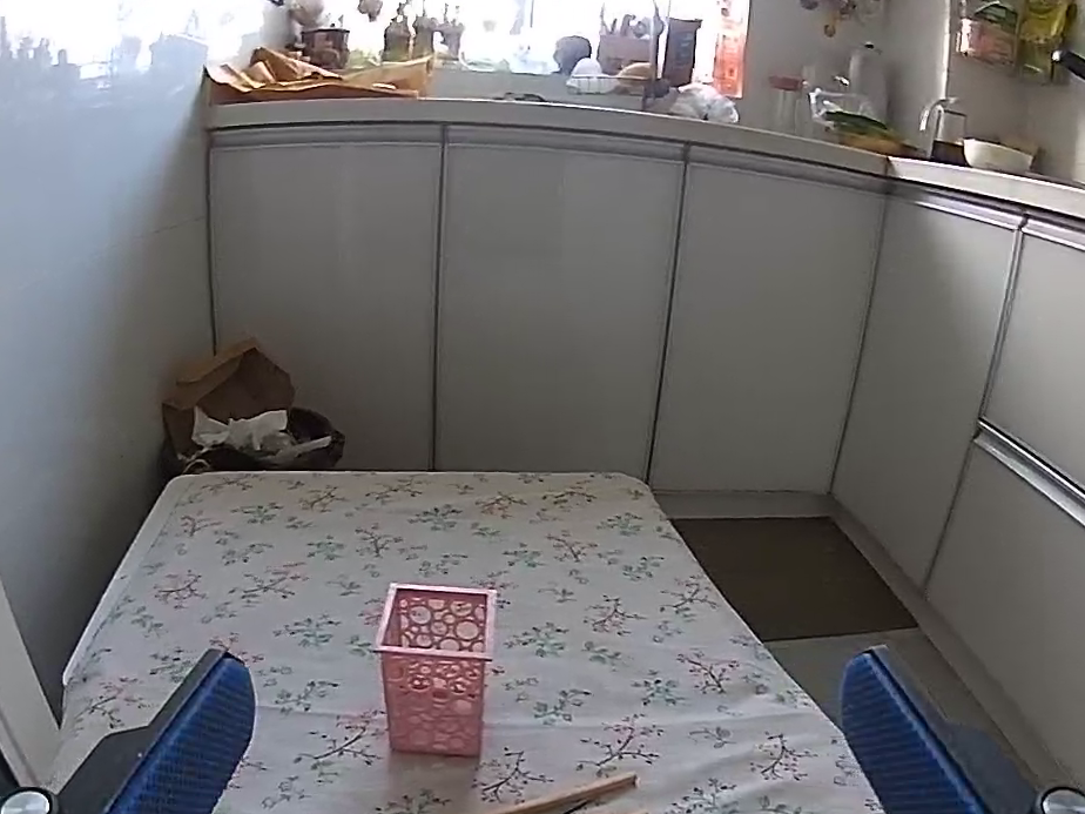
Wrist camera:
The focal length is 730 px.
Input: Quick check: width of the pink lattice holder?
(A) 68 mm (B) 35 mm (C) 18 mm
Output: A
